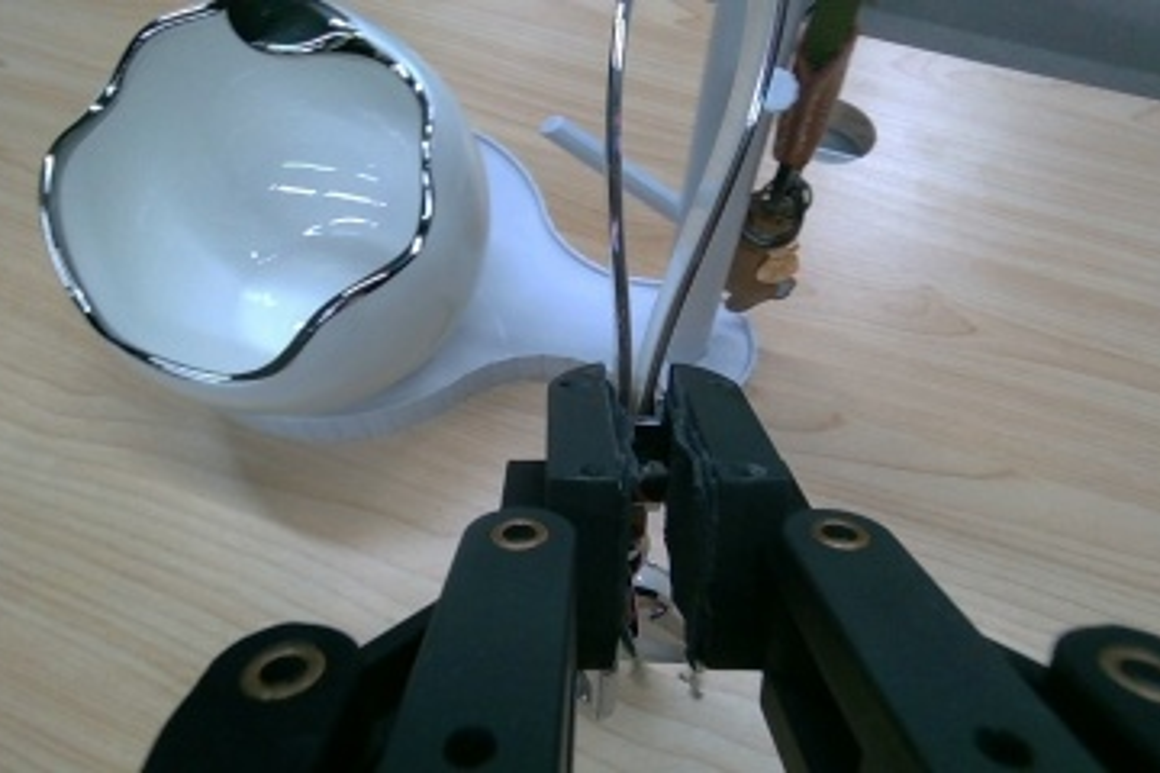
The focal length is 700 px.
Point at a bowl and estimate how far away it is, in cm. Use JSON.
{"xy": [269, 188], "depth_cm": 26.5}
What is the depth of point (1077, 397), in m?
0.275
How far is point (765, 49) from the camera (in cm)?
8.5
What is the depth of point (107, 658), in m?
0.225
